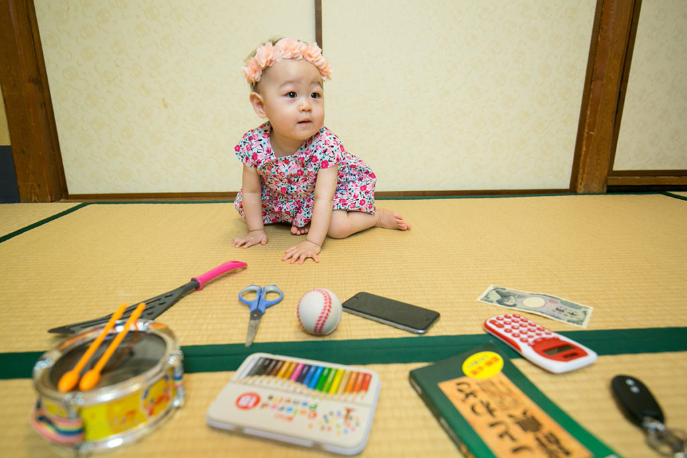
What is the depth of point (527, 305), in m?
0.79
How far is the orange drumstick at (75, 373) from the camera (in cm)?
45.3
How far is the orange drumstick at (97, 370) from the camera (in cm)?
47.4
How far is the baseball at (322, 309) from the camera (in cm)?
67.3
